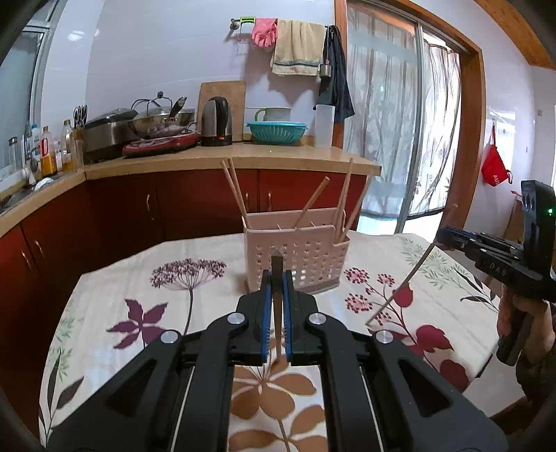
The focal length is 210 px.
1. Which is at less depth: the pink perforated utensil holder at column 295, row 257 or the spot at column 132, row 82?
The pink perforated utensil holder at column 295, row 257, I think.
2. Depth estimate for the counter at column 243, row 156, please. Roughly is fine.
It's about 63 cm away.
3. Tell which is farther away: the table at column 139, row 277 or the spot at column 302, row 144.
The spot at column 302, row 144 is further.
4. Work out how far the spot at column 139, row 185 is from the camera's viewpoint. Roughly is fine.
The spot at column 139, row 185 sits about 64 cm away.
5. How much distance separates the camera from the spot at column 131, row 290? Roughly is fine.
That's 35 cm.
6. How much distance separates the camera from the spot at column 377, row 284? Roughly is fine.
Its depth is about 41 cm.
